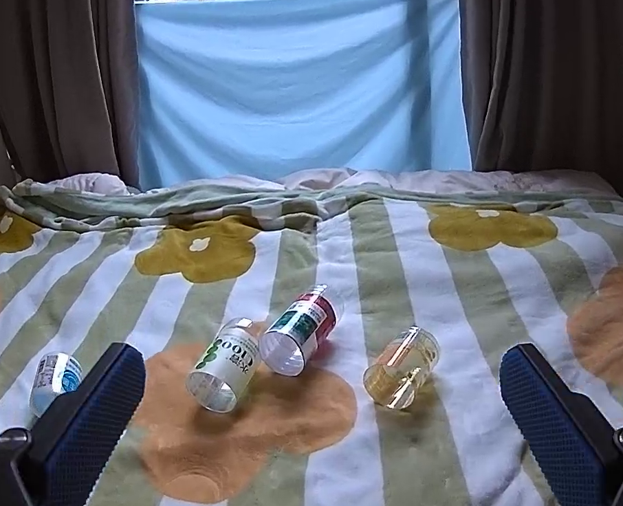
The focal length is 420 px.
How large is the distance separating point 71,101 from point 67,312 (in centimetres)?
74.5

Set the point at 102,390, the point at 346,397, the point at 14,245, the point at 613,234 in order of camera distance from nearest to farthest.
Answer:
1. the point at 102,390
2. the point at 346,397
3. the point at 613,234
4. the point at 14,245

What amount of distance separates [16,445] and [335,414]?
390mm

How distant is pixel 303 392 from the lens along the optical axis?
458 millimetres

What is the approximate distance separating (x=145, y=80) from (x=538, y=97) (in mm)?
1230

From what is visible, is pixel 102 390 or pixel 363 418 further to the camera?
pixel 363 418

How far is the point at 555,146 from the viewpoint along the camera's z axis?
1.106 m

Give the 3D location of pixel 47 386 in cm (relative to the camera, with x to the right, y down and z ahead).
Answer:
(-30.2, 15.7, 40.1)

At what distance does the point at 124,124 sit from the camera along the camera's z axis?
3.848 feet

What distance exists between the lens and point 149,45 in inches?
46.27

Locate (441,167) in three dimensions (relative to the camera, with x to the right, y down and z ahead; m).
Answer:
(0.430, -0.279, 1.330)

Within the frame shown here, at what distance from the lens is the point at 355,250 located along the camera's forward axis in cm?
73.0

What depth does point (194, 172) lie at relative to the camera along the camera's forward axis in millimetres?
1357

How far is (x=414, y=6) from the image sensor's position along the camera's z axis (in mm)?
1117

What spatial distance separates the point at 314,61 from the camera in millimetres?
1204

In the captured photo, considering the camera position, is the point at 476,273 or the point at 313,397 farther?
the point at 476,273

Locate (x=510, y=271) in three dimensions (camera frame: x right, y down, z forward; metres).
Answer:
(0.304, 0.032, 0.597)

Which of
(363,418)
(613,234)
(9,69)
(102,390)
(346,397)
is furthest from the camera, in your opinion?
(9,69)

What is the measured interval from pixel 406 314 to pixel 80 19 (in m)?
1.148

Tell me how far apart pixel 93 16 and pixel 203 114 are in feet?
1.591

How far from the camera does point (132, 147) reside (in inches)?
48.29

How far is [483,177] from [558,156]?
0.322 meters
